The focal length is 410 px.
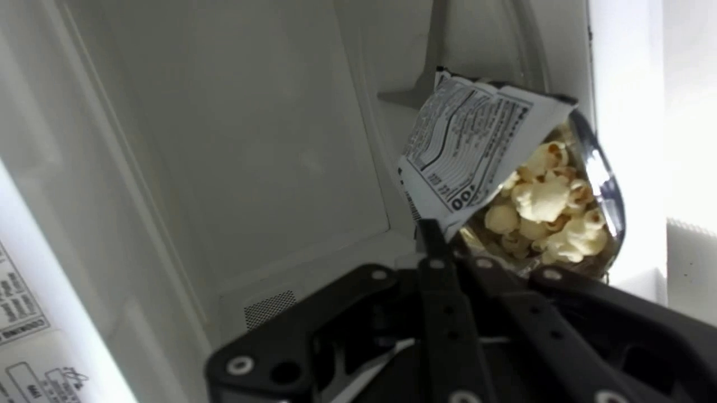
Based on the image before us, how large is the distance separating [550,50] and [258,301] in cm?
37.1

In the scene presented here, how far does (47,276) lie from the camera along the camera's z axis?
0.413ft

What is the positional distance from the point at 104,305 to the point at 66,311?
21mm

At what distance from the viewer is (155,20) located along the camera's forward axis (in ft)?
1.337

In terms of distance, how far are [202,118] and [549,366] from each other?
431mm

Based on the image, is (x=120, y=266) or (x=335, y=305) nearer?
(x=335, y=305)

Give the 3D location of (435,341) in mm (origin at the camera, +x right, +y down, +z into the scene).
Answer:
(15, 29, 85)

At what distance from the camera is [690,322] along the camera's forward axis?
99 millimetres

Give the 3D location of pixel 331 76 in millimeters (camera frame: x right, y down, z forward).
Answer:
(-34, -143, 465)

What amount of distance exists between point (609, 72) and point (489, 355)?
14.2 centimetres

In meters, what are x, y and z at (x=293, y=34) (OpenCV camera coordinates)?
(-0.074, -0.182, 0.445)

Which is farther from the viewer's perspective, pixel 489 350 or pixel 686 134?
pixel 686 134

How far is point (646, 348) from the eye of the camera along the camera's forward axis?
9.9 centimetres

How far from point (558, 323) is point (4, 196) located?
5.95 inches

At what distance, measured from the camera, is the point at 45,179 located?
0.460 ft

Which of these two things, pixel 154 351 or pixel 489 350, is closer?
pixel 489 350

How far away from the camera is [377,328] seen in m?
0.122

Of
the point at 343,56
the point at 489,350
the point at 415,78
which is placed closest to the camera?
the point at 489,350

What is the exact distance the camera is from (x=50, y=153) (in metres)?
0.154

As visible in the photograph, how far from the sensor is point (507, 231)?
0.163 meters

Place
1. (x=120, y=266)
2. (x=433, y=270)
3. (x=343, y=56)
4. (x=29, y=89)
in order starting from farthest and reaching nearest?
(x=343, y=56) → (x=120, y=266) → (x=29, y=89) → (x=433, y=270)

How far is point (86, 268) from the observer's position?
0.146m

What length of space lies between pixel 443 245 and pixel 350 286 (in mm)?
43
